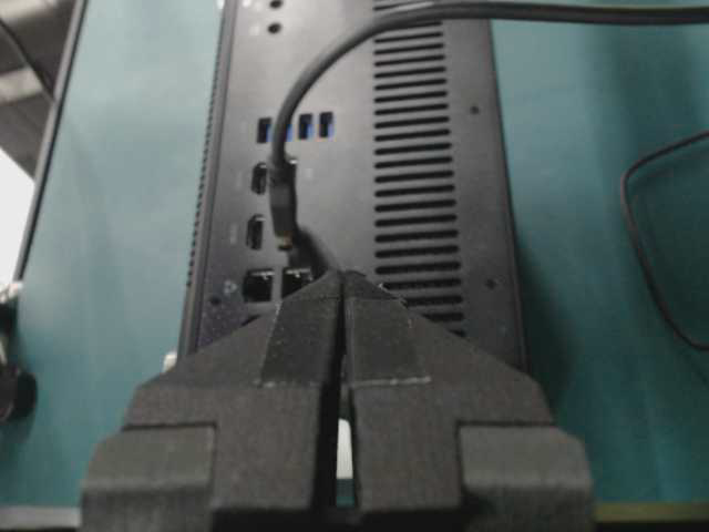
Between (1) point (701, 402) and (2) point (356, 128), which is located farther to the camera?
(1) point (701, 402)

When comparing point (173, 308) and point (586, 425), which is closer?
point (586, 425)

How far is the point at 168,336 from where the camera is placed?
1.588 feet

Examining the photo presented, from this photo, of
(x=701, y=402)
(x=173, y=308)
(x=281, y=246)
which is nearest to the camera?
(x=281, y=246)

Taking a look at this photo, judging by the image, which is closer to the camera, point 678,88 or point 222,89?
point 222,89

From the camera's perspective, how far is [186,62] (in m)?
0.593

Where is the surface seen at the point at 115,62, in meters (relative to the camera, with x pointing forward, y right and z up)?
(0.606, -0.197, 0.182)

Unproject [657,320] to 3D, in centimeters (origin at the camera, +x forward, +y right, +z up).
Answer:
(43.0, 18.4, -2.5)

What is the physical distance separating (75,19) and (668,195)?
50.7 centimetres

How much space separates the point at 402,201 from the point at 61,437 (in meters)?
0.316

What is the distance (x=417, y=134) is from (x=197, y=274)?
101mm

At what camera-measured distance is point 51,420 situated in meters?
0.475

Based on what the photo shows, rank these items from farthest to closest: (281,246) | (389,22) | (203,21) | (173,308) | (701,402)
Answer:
(203,21), (173,308), (701,402), (281,246), (389,22)

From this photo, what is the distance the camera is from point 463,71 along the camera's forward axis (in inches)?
11.50

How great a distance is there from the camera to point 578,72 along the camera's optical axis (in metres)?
0.521

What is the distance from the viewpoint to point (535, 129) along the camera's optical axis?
50.6 centimetres

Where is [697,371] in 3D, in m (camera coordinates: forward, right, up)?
(0.412, 0.199, -0.053)

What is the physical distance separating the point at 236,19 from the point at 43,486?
31.4 cm

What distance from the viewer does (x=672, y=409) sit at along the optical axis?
1.340 feet

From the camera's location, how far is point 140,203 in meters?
0.539

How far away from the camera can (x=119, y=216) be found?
0.537m

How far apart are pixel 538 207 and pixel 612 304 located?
0.268 ft

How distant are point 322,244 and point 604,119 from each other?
31.5 cm
